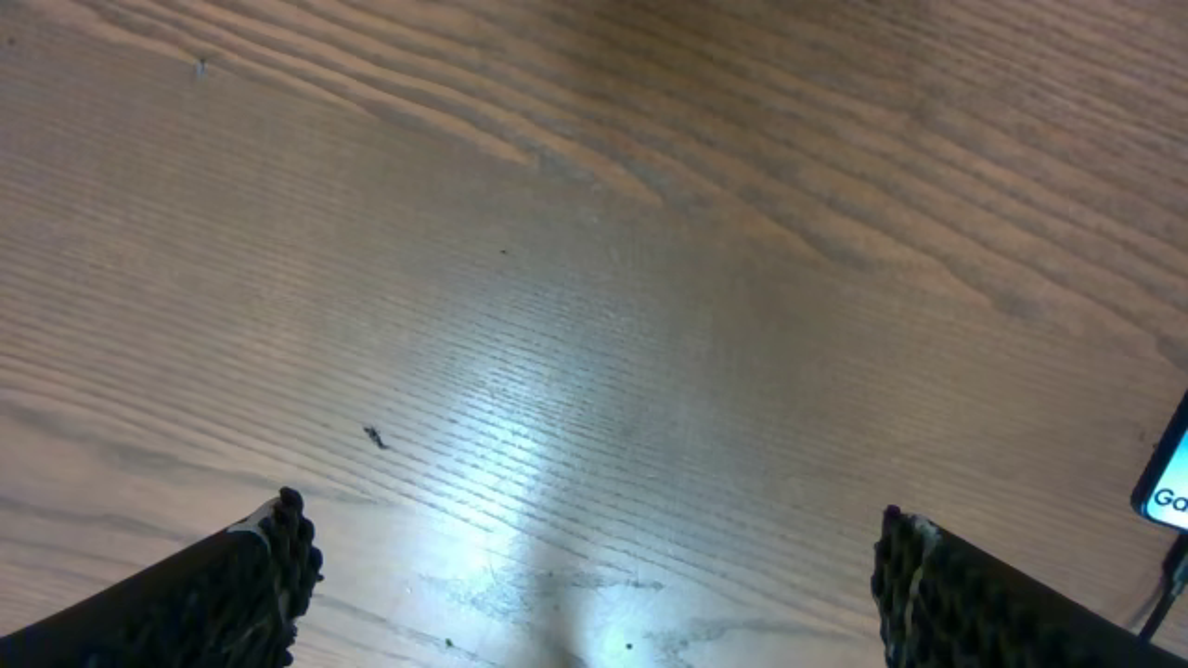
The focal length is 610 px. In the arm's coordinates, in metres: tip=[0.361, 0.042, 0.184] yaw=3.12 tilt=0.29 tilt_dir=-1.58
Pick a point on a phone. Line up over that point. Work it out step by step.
Phone: at (1161, 490)
Spot straight below the gripper: (598, 338)
Gap right in the picture ≈ 0.273 m
Gap up in the picture ≈ -0.072 m
Picture right, in the arm's axes = (cos(yaw), sin(yaw)) = (cos(3.12), sin(3.12)) = (-1.000, 0.022)
Picture up, in the arm's axes = (-sin(yaw), cos(yaw)) = (-0.022, -1.000)
Move = gap right × picture right + gap up × picture up = 0.273 × (-1.000, 0.022) + (-0.072) × (-0.022, -1.000) = (-0.271, 0.078) m
New position = tip + move = (0.361, 0.042) + (-0.271, 0.078) = (0.090, 0.120) m
Distance to move = √((-0.271)² + 0.078²) = 0.282 m
Lined up before the move (within 0.02 m)? 0.282 ≥ 0.02, so no
